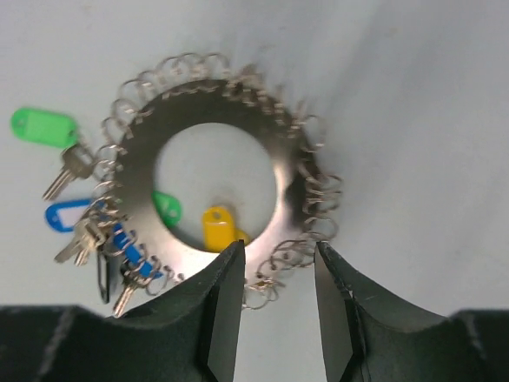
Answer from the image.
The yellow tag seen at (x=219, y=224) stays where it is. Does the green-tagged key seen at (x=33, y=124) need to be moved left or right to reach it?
right

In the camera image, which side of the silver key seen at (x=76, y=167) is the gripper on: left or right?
right

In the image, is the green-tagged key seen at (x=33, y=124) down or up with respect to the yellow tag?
up

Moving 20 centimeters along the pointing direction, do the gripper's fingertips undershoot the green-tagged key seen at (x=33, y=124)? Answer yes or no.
no

